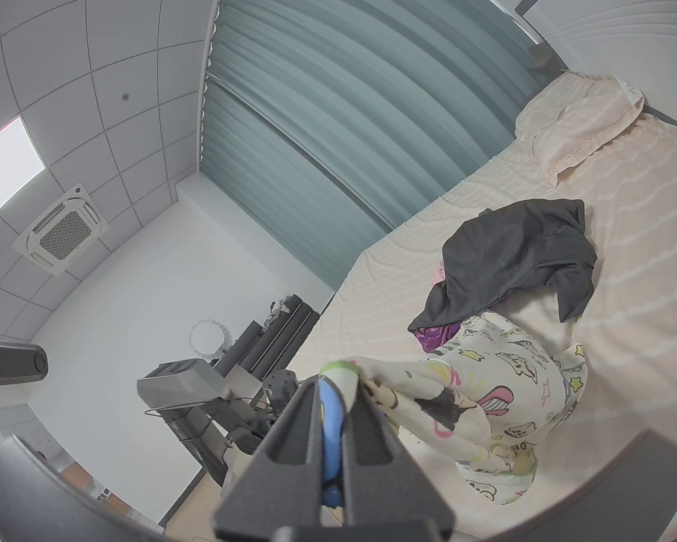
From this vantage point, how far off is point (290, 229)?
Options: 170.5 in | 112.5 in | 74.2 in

112.5 in

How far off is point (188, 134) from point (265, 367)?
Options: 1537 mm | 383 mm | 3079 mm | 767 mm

3079 mm

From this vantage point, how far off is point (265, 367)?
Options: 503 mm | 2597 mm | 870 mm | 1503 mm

2597 mm

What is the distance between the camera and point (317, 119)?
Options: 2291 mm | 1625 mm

1625 mm

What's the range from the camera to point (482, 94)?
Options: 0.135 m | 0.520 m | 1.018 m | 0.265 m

1.018 m

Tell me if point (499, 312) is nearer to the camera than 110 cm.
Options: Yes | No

Yes

